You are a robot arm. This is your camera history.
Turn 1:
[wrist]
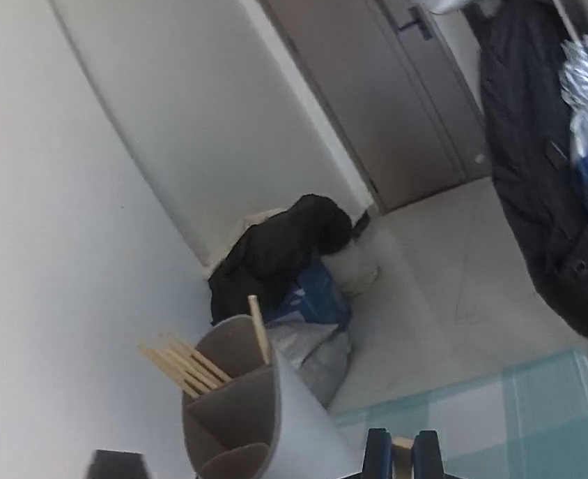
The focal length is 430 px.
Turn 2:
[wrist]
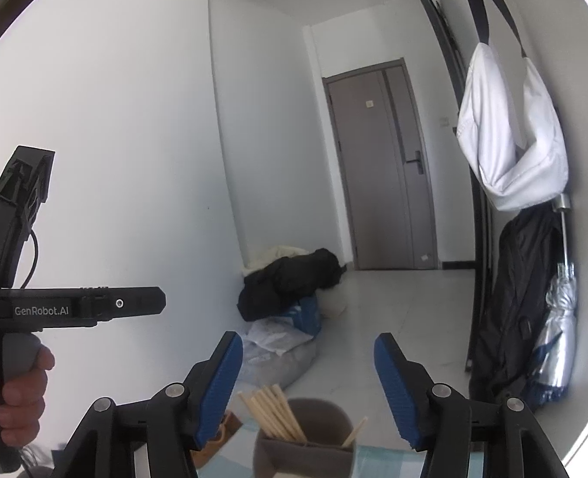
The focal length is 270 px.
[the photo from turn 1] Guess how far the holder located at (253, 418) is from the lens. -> Around 0.32 m.
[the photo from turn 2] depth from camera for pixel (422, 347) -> Around 1.16 m.
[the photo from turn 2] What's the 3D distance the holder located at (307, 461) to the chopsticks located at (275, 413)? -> Around 0.07 m.
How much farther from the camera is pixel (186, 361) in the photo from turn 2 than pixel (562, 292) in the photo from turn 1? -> 0.62 m.
